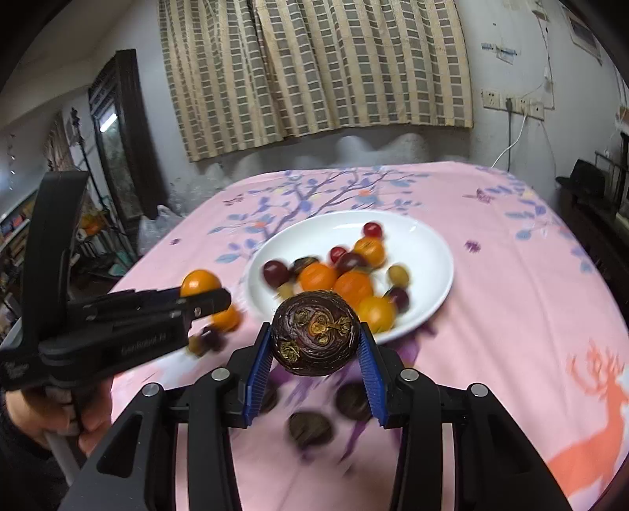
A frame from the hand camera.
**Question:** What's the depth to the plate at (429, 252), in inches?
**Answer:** Roughly 11.5 inches from the viewpoint.

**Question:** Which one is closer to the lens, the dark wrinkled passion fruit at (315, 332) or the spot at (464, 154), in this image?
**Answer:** That would be the dark wrinkled passion fruit at (315, 332).

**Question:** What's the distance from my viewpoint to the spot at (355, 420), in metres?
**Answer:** The camera is 0.167 metres from the spot at (355, 420).

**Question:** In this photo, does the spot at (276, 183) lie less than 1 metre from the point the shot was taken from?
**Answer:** Yes.

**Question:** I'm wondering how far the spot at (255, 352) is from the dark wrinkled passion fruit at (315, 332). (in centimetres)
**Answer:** They're about 2.8 centimetres apart.

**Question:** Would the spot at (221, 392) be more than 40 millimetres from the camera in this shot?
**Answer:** Yes.

